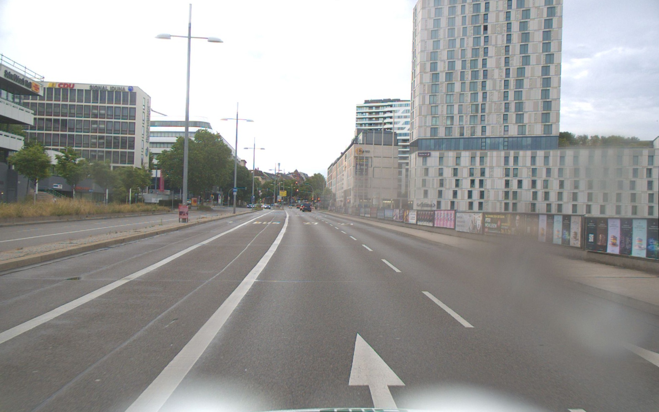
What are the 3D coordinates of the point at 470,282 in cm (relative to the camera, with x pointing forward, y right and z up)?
(1123, 276, -154)

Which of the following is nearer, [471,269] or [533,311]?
[533,311]

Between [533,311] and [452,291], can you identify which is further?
[452,291]

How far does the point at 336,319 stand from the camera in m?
7.40

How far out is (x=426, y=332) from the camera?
267 inches

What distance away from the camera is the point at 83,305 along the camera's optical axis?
8332 millimetres

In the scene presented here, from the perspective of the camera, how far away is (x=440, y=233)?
27.4 metres

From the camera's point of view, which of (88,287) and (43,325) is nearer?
(43,325)

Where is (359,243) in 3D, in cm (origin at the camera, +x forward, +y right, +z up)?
(2205, 97, -155)

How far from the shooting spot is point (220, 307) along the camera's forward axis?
26.8 ft

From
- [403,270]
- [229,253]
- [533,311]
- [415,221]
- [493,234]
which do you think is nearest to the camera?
[533,311]

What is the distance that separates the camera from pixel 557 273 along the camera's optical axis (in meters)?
12.0

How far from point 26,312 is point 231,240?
1483 centimetres

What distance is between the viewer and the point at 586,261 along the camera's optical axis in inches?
571

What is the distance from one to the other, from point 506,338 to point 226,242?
16392 millimetres

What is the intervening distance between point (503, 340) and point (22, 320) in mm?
6086

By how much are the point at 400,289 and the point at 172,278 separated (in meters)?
4.70

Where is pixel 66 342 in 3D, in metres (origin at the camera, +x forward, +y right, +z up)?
(6.19, -3.00, -1.48)

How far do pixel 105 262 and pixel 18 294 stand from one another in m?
5.20

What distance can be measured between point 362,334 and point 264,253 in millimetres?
10846

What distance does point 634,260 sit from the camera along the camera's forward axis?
43.9ft

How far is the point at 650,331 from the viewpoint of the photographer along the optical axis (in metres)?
6.99

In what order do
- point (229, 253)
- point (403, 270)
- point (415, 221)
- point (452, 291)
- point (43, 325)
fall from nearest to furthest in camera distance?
1. point (43, 325)
2. point (452, 291)
3. point (403, 270)
4. point (229, 253)
5. point (415, 221)
